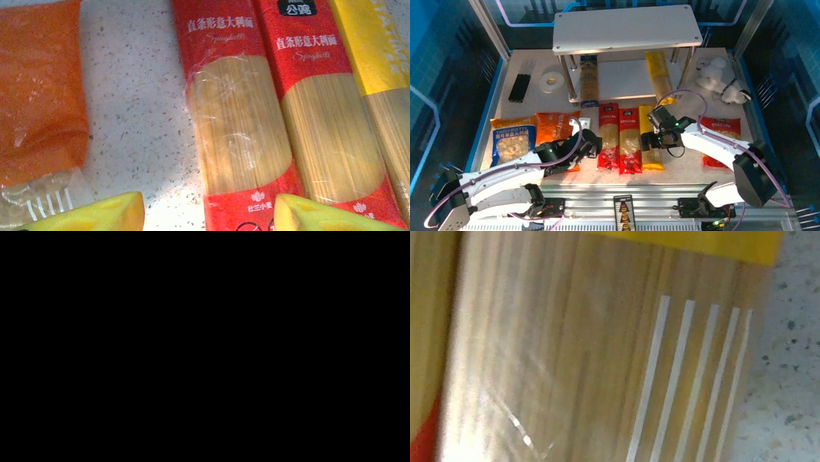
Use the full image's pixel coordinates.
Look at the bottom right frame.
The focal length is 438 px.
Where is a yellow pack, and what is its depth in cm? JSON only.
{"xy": [614, 365], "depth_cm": 10.1}
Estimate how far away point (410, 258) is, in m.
0.110
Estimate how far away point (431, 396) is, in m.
0.120
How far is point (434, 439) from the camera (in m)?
0.124
